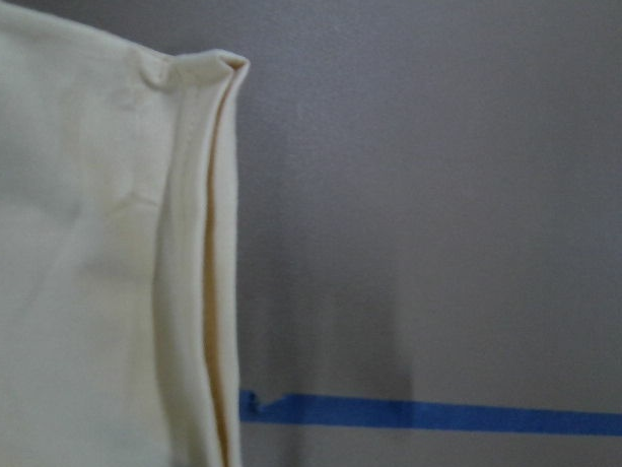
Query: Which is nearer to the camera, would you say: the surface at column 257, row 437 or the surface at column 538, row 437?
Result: surface at column 257, row 437
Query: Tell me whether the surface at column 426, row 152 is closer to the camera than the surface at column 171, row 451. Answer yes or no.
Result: no
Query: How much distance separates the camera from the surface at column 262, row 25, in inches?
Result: 6.6
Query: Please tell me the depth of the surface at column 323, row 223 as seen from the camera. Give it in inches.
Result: 6.7
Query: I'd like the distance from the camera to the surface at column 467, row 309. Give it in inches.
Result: 7.5
